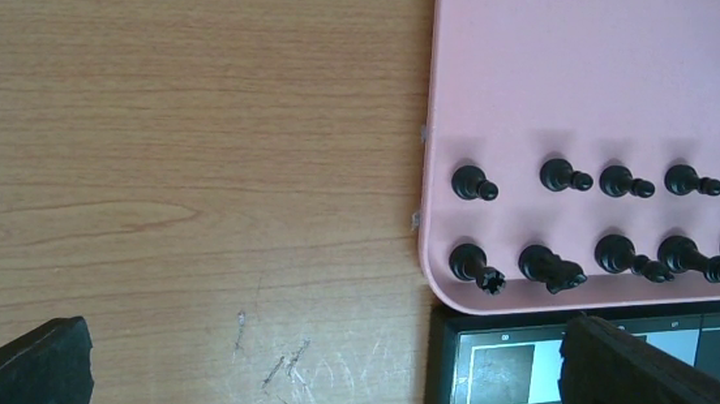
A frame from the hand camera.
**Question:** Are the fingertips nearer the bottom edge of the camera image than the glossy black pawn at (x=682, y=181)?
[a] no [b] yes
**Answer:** [b]

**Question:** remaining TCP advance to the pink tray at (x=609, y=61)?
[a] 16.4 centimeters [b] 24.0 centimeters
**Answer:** [a]

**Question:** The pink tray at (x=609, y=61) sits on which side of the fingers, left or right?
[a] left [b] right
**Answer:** [b]

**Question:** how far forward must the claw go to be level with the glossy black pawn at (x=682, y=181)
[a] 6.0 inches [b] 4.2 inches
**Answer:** [a]

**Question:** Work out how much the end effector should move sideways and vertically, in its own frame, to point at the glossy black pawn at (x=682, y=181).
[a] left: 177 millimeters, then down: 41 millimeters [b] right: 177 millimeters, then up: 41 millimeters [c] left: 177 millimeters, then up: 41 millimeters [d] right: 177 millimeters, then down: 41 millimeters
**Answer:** [d]

